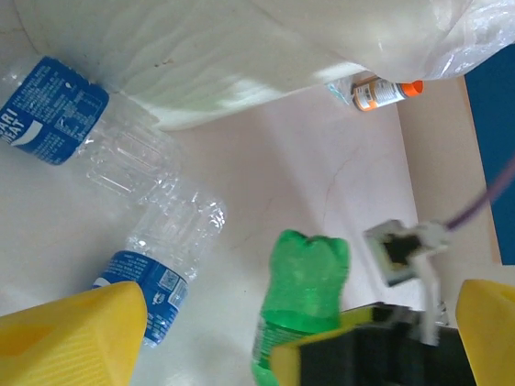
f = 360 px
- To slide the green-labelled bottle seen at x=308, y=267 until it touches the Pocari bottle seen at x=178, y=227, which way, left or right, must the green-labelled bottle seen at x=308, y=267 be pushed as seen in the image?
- Left.
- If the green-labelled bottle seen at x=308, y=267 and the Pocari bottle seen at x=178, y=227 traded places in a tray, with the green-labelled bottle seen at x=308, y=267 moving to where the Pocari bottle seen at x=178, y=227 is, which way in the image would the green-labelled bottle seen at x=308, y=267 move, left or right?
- Left.
